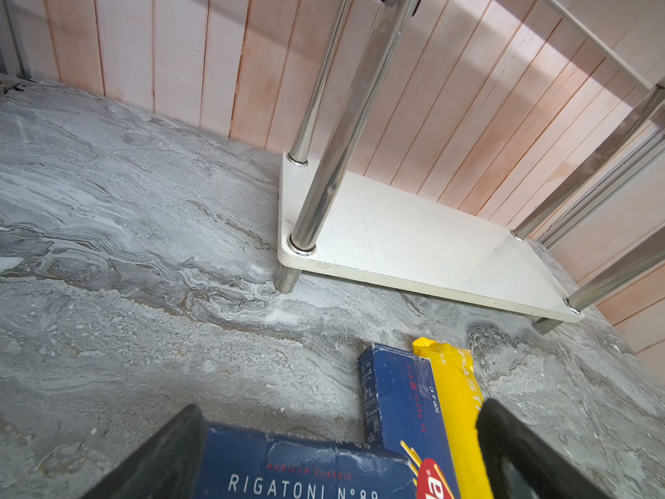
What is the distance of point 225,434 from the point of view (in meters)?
0.15

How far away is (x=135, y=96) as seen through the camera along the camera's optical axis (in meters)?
0.47

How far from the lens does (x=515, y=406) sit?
1.112 feet

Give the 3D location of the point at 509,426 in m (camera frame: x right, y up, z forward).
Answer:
(0.050, -0.047, 0.076)

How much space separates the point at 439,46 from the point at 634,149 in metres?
0.59

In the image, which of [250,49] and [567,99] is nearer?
[250,49]

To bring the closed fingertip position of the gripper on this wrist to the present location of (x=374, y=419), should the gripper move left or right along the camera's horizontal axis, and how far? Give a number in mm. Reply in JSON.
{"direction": "right", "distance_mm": 34}

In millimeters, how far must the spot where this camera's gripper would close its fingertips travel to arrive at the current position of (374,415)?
168

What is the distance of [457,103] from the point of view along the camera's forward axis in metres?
0.55

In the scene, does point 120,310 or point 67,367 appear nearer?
point 67,367

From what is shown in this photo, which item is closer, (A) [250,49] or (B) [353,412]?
(B) [353,412]

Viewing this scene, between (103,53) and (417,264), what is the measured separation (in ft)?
1.75

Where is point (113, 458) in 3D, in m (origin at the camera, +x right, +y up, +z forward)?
(-0.140, -0.125, 0.179)

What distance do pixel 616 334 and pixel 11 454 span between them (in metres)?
0.93

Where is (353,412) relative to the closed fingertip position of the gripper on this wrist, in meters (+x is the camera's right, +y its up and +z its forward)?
(0.017, -0.089, 0.164)

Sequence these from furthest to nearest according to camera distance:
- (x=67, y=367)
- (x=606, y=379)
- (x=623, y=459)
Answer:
1. (x=606, y=379)
2. (x=623, y=459)
3. (x=67, y=367)

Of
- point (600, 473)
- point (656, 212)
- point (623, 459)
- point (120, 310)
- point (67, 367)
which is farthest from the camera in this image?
point (656, 212)

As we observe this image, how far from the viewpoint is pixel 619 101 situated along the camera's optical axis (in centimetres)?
59.4

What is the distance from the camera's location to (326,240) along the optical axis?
0.30 m

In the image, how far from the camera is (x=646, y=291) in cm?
62.0

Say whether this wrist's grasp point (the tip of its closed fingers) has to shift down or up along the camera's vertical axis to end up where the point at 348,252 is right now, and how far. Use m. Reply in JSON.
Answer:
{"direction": "up", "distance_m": 0.050}

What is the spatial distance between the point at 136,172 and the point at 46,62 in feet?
0.82

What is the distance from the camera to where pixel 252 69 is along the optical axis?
46.7 centimetres

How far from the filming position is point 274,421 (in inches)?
8.94

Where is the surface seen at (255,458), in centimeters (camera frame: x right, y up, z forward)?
(-4.1, -10.5, 14.8)

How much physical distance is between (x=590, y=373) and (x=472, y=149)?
452 mm

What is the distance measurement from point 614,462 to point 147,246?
61.3cm
